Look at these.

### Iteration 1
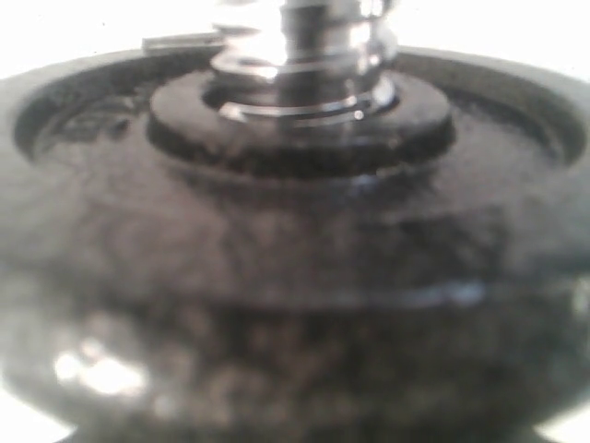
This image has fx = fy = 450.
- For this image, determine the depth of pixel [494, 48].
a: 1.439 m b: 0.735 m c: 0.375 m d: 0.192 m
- d
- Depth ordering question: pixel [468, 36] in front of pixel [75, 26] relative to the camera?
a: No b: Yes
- a

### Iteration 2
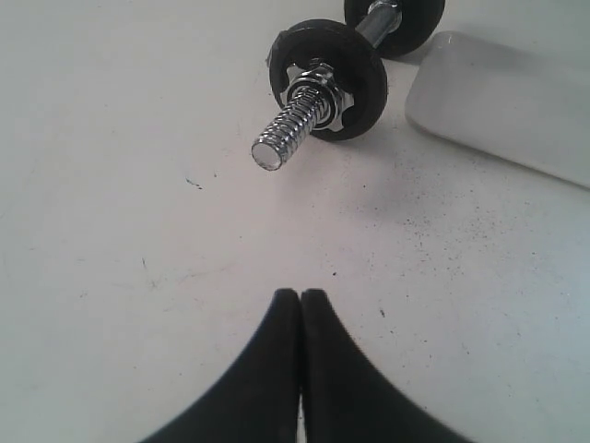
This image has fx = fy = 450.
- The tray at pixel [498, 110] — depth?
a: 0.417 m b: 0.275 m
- a
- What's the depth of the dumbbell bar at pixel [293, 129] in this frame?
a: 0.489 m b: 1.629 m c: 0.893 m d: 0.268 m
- d
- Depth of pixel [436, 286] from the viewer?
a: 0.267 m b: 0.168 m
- a
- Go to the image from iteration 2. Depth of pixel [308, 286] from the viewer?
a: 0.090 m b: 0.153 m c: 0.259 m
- c
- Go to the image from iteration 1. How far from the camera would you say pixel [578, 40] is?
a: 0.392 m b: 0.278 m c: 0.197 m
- c
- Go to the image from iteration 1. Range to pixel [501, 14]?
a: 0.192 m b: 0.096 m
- a
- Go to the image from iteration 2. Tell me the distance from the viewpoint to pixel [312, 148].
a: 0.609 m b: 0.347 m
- b
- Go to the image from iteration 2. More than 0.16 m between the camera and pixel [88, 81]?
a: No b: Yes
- b
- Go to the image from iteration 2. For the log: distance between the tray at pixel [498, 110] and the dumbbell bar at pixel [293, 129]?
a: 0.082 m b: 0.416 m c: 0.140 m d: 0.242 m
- d
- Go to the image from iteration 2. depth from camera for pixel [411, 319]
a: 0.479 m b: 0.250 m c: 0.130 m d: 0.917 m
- b
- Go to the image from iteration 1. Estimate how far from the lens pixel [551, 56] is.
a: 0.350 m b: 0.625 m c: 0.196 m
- c
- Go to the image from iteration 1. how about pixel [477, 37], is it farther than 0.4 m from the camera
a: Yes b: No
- b
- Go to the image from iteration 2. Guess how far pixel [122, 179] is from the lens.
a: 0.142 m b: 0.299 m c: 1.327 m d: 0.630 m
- b
